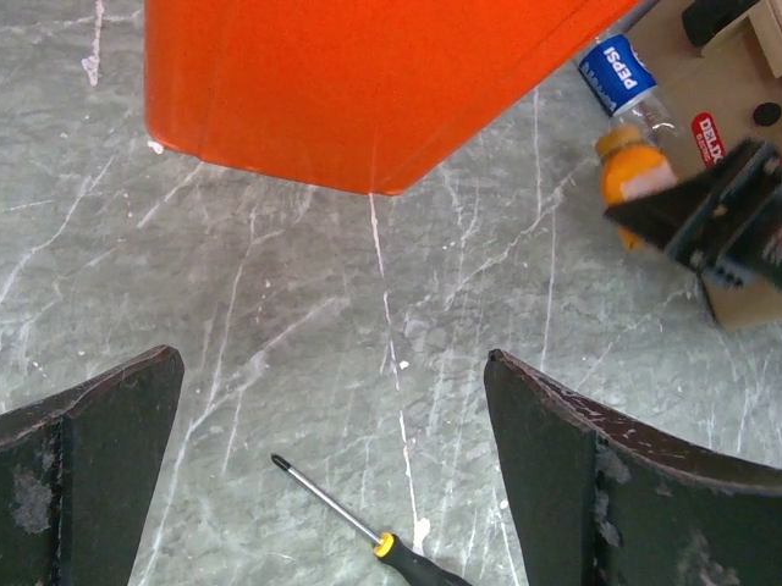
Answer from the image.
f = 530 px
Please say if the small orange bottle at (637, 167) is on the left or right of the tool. Right.
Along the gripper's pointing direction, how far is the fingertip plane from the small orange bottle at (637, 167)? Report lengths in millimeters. 298 mm.
